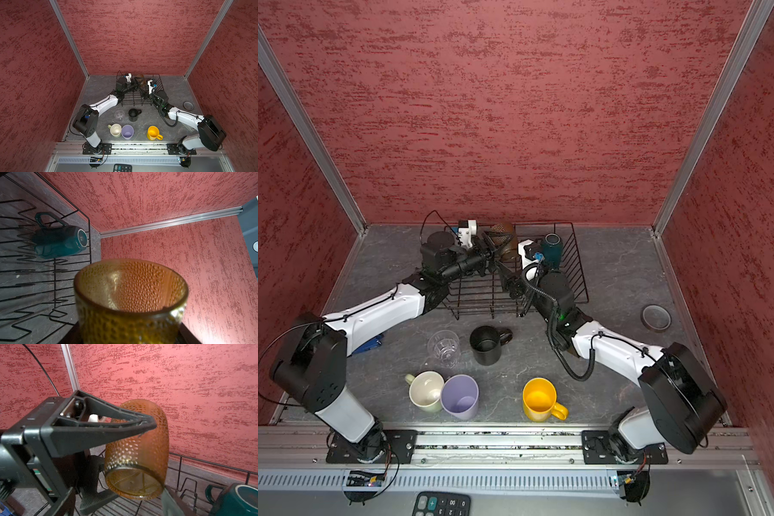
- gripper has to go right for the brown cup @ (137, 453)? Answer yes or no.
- yes
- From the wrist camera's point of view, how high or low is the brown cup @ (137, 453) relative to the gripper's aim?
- 0.032 m up
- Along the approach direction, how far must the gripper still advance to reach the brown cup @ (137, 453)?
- roughly 0.008 m
